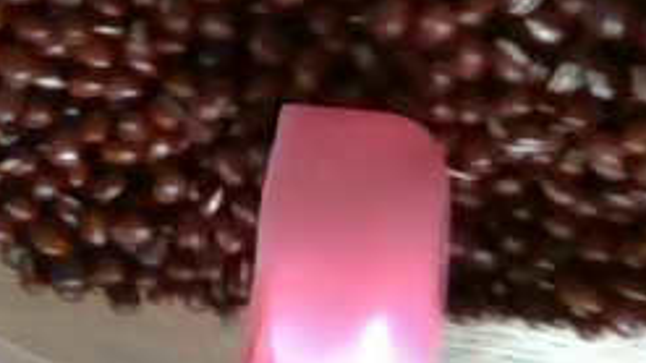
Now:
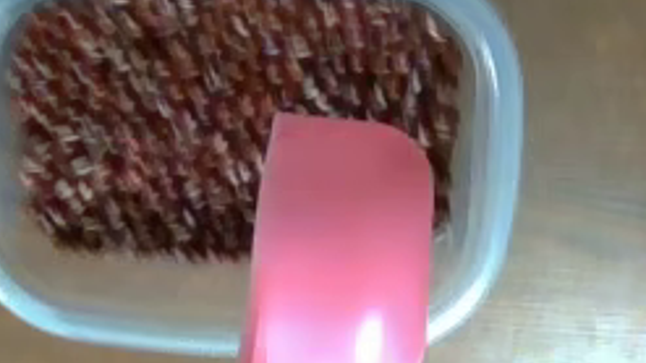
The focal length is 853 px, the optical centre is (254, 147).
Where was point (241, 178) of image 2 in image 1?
hidden
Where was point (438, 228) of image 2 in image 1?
out of view
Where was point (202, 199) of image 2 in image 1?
hidden
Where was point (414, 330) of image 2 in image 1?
moved
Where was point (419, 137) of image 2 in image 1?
out of view
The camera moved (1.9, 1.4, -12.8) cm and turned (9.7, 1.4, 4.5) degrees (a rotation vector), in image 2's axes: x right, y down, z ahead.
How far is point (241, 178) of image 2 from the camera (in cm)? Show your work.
Same point in image 1: hidden, so can't triangulate
Depth by eye ≈ 27.1 cm
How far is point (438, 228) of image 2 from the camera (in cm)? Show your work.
Same point in image 1: out of view, so can't triangulate
Depth by eye ≈ 26.4 cm
